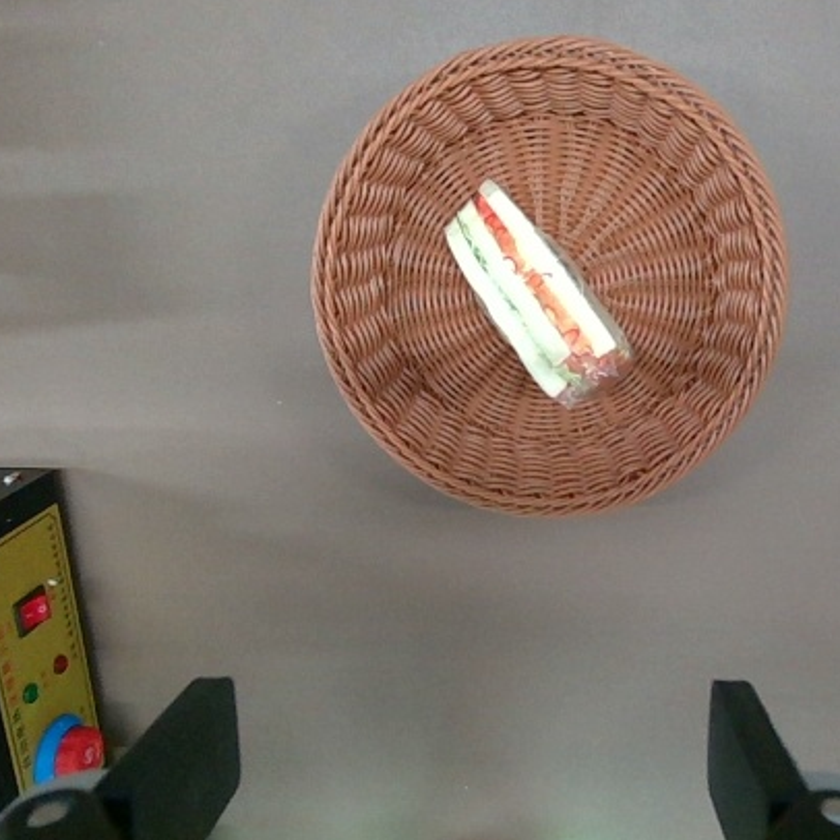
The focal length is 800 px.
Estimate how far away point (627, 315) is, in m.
0.538
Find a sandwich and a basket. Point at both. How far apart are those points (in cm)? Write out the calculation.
Sandwich: pixel (538, 294), depth ≈ 45.2 cm
Basket: pixel (700, 197), depth ≈ 51.1 cm
Difference across the image ≈ 12.6 cm
Depth difference = 51.1 - 45.2 = 5.9 cm
Total distance = sqrt(difference across the image^2 + depth difference^2) = sqrt(12.6^2 + 5.9^2) = 13.9 cm
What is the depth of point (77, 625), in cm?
61.2
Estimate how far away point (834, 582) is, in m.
0.612
